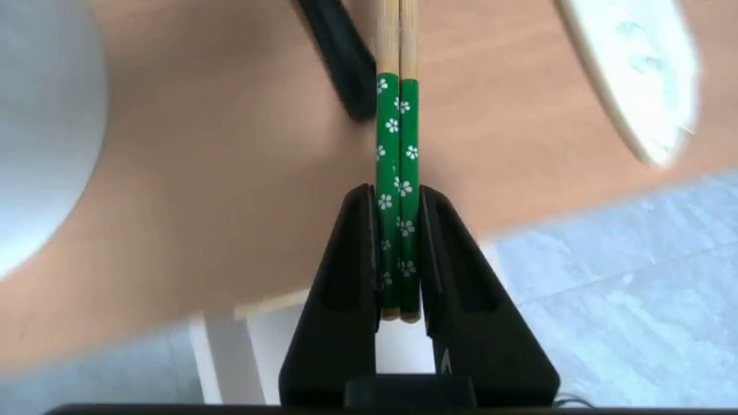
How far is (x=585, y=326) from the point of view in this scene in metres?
0.876

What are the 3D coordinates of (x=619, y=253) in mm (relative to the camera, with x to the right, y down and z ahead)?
(600, 110, 893)

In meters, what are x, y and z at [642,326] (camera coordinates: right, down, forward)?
(0.638, 0.278, 0.868)

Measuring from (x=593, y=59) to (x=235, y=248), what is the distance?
0.189 metres

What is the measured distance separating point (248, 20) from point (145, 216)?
107mm

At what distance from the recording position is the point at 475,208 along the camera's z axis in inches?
6.95

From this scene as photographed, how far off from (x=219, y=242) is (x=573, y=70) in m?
0.185

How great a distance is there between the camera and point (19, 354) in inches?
6.53

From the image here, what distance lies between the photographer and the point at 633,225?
89.3 centimetres

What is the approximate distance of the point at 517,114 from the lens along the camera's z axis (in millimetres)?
180

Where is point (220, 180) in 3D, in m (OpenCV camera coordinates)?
(-0.068, -0.012, 0.174)

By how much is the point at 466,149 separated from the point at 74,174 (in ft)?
0.573

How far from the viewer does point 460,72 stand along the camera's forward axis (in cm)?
18.3

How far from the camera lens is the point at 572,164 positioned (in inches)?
7.09

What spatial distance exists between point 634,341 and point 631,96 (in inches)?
36.11

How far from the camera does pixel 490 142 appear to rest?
179 mm

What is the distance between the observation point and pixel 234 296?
17.2 centimetres

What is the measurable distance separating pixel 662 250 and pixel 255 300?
103.2 cm
